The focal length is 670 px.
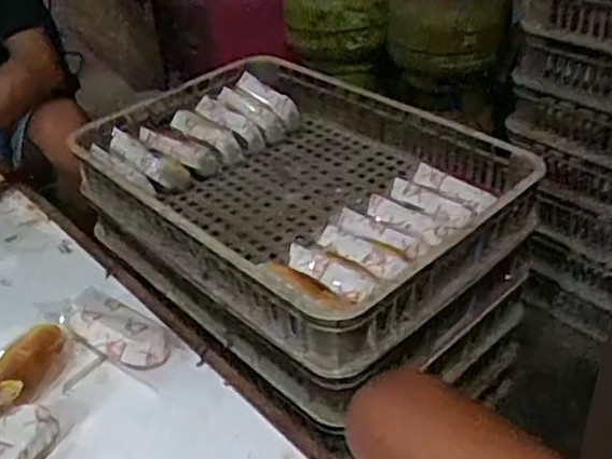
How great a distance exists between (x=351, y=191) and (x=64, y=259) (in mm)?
472

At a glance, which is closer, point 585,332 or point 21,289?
point 21,289

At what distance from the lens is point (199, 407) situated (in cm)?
80.5

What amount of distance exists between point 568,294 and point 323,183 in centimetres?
51.0

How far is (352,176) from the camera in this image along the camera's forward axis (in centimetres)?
109.2

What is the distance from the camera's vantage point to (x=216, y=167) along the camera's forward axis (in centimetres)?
109.9

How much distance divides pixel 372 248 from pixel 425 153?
33.1 cm

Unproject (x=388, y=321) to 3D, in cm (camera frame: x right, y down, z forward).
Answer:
(9.5, 10.6, 77.3)

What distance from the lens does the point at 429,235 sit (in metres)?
0.833

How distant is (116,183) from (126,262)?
0.162 meters

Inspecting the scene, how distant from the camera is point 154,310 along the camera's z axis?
94.8 cm

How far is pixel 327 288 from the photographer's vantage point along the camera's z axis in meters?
0.762

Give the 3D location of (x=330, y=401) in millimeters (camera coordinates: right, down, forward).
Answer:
(30, 207, 804)

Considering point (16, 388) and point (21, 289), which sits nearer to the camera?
point (16, 388)

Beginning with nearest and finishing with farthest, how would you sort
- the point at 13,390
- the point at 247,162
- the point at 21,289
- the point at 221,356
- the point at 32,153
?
the point at 13,390
the point at 221,356
the point at 21,289
the point at 247,162
the point at 32,153

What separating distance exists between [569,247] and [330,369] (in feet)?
2.105

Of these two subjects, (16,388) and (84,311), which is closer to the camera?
(16,388)

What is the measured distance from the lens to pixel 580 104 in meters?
1.097

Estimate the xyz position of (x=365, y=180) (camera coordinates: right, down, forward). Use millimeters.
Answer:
(96, -79, 1077)

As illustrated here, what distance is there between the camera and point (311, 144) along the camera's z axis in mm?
1180

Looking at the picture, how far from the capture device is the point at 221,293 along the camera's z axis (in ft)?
2.815

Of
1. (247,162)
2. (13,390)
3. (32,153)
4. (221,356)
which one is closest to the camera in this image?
(13,390)

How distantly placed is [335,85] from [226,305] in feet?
1.720
